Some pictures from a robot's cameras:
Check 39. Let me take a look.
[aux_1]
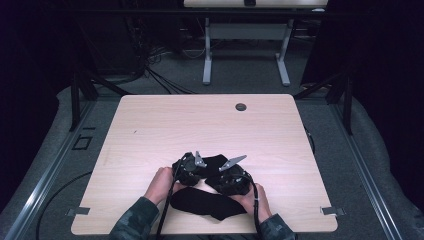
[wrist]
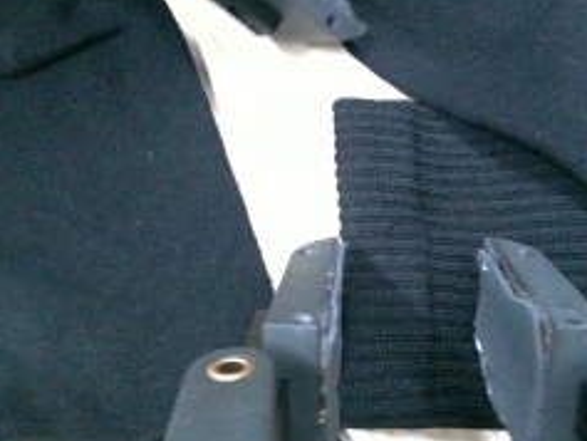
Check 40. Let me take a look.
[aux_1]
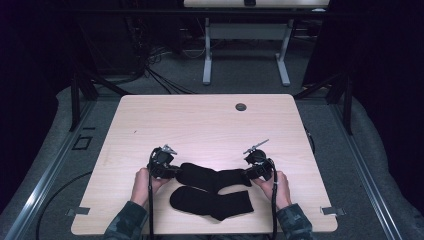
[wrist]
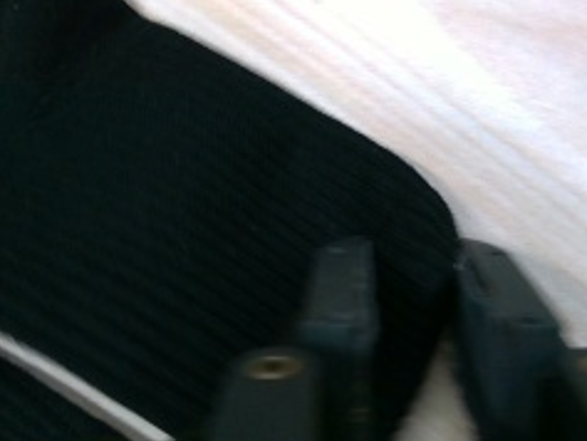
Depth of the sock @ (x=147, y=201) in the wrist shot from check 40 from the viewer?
110 millimetres
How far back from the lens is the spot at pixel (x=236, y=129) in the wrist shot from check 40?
108 millimetres
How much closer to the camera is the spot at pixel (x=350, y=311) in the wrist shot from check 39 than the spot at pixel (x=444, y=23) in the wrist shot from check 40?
22 millimetres
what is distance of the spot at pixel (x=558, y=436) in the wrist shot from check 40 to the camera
66 millimetres
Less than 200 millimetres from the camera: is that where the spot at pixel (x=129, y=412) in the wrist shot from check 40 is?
Yep
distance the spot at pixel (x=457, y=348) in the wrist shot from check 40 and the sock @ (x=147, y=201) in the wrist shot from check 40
65 millimetres
